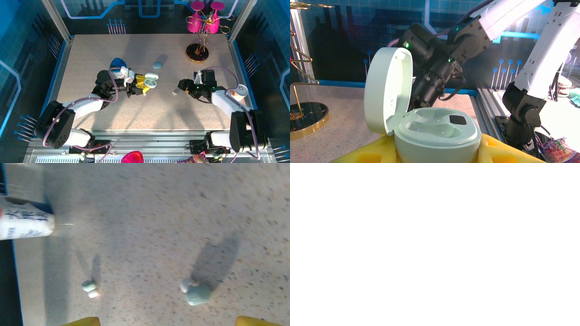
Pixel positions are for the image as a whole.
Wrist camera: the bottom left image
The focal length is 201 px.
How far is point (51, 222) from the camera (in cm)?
37.0
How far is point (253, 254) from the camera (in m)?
0.134
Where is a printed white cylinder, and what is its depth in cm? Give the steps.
Position in the image: (25, 225)
Endpoints: (27, 200), (27, 238)
Span in the image = 238 − 200 = 38 px
Real span ≈ 6.7 cm
Distance = focal length × real span ÷ span in the image = 201 × 6.7 ÷ 38 = 35.4 cm
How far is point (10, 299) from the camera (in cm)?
68.5
